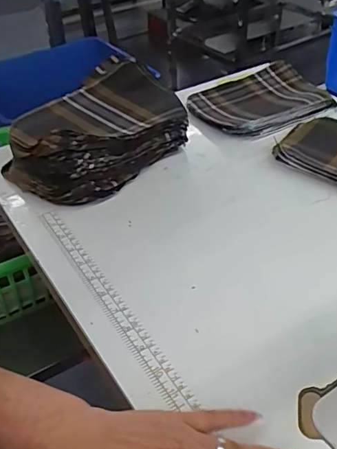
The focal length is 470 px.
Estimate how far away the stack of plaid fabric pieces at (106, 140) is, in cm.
58.8
